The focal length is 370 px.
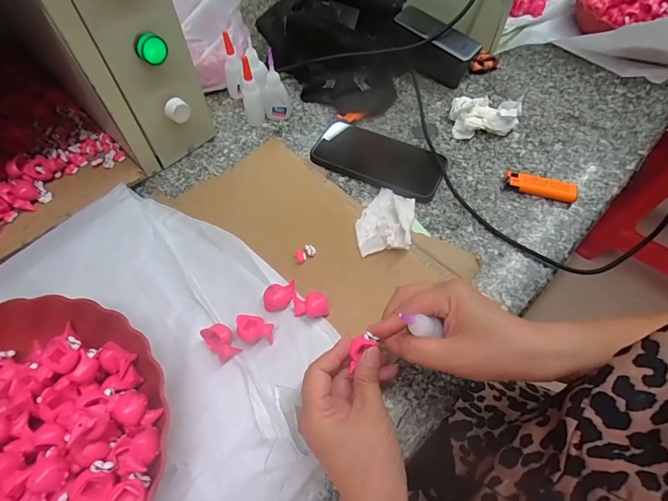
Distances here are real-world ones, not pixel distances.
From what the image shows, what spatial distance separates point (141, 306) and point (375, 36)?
49.1cm

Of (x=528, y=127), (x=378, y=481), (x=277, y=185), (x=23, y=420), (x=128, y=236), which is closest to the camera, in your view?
(x=378, y=481)

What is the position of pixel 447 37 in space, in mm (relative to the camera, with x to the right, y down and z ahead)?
(165, -309, 543)

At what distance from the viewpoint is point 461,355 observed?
0.257 meters

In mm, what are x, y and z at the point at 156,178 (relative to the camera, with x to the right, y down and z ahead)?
(-223, -90, 468)

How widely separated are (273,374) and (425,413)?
0.444 ft

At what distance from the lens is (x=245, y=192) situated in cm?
43.9

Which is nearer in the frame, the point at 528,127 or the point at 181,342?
the point at 181,342

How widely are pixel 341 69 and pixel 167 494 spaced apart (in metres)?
0.575

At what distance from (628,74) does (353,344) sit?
640mm

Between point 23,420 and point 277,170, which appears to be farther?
point 277,170

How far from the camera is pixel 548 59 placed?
0.616m

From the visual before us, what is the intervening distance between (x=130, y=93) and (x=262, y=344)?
0.968 feet

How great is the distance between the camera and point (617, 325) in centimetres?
29.9

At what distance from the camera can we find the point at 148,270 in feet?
1.248

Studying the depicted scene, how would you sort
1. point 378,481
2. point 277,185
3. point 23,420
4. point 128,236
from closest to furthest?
point 378,481
point 23,420
point 128,236
point 277,185

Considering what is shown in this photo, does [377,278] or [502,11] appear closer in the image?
[377,278]

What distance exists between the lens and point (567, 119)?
531 mm

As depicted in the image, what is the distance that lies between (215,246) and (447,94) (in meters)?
0.410

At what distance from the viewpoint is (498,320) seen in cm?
26.2

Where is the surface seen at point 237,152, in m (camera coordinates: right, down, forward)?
(-0.128, -0.130, 0.495)

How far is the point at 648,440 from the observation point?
19.2cm

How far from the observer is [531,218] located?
0.435 metres
